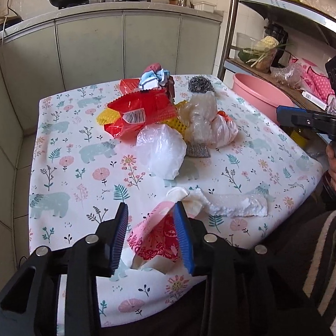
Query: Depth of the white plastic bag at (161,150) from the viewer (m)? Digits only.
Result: 0.186
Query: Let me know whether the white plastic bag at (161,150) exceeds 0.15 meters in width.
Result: No
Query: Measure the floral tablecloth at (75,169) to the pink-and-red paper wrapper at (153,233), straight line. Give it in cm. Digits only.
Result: 14.4
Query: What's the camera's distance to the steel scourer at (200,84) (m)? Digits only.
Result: 0.377
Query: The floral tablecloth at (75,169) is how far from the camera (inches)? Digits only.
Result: 8.7
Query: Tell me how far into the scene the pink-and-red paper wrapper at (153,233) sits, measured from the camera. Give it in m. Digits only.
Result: 0.138
